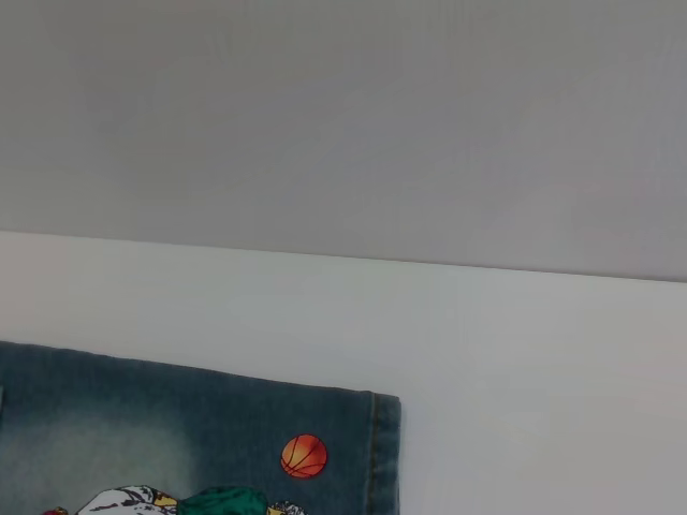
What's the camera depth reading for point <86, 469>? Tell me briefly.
About 377 millimeters from the camera.
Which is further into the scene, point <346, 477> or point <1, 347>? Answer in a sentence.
Point <1, 347> is more distant.
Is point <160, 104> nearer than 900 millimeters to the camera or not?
yes
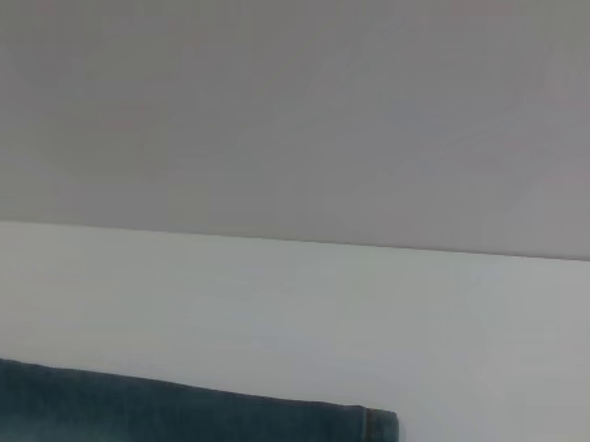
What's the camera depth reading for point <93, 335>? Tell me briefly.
About 463 millimeters from the camera.
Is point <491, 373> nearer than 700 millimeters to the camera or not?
yes
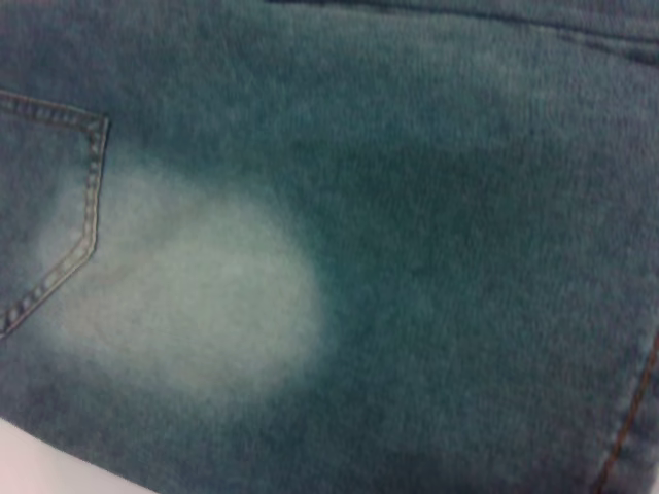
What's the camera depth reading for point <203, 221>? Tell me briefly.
About 261 millimeters from the camera.
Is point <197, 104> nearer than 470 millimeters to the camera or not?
yes
